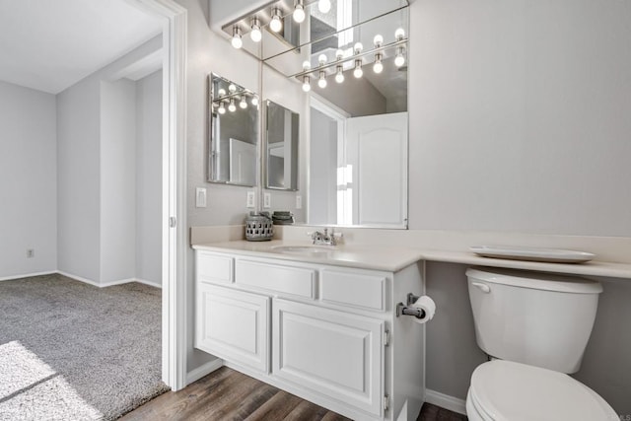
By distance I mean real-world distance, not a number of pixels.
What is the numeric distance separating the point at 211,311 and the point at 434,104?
160 centimetres

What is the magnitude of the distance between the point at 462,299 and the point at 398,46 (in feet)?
4.48

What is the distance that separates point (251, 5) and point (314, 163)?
3.14ft

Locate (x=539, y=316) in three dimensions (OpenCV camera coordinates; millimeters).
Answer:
(818, 388, 1083)

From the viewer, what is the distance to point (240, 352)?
1.50m

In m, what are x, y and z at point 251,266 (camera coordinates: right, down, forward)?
(-0.31, 0.28, 1.45)

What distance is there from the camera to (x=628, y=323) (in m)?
1.14

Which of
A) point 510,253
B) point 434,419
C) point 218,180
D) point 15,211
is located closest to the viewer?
point 510,253

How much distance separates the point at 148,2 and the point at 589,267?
2.20 meters

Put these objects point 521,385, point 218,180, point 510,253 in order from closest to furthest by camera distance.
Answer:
point 521,385
point 510,253
point 218,180

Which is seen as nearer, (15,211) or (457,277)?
(457,277)

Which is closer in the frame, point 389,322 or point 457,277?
point 389,322

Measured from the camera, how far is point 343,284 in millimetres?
1182

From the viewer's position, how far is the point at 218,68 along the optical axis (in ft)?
6.06

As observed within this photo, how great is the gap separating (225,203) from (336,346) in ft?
3.70

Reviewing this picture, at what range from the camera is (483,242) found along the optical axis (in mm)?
1381

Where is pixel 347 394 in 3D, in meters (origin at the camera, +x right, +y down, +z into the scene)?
(0.13, 0.74, 1.19)

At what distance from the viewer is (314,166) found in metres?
2.02

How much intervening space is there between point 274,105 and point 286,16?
58 cm

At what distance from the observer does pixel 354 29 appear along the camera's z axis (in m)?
1.79

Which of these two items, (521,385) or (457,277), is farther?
(457,277)

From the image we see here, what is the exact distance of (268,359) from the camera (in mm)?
1403

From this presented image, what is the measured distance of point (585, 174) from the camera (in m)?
1.21
